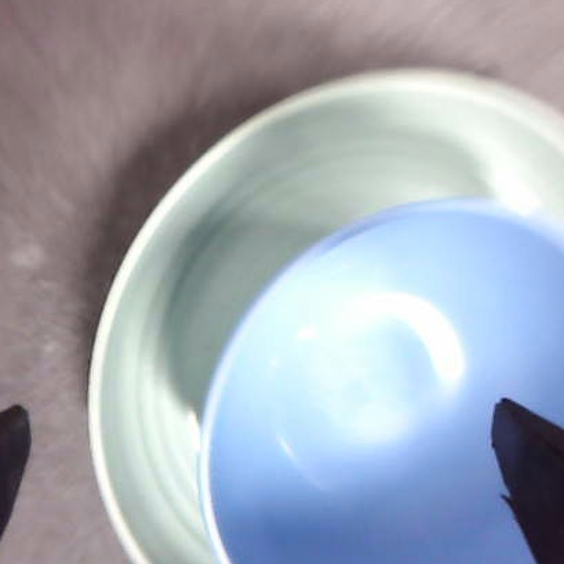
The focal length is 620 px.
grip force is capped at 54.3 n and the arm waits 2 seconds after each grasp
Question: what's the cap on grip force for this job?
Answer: 54.3 n

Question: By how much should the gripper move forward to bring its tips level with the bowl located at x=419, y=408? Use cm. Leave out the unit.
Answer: 9.5

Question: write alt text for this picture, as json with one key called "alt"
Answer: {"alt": "a shiny blue bowl sitting inside a pale green one on a greyish-brown surface, with two dark gripper tips at the edges"}

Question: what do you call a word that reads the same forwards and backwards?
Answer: a palindrome

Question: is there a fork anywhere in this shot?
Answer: no, there isn't

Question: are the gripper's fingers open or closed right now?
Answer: the gripper is open, with its two dark fingertips well apart.

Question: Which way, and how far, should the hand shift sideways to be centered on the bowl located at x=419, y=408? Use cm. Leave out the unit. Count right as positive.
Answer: 5.7

